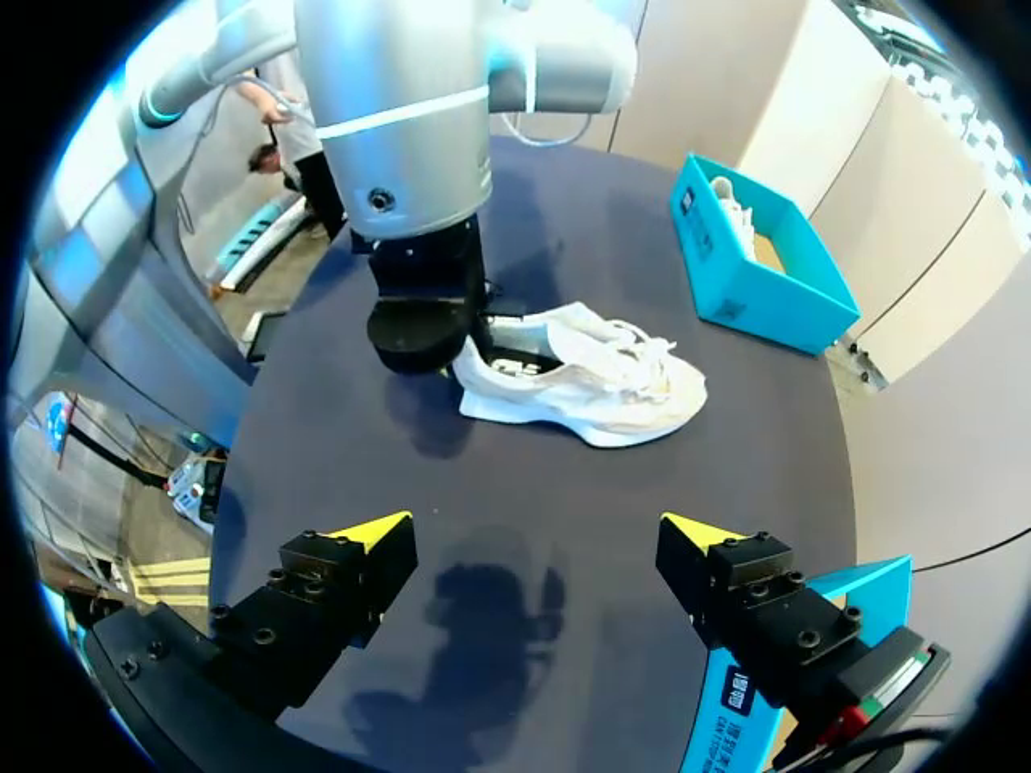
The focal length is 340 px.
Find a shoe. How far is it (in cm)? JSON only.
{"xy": [582, 371], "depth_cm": 30.4}
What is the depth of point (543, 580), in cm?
31.2
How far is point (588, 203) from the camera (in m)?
0.593
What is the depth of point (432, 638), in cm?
27.1
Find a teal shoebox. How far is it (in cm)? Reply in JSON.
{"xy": [799, 306], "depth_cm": 40.5}
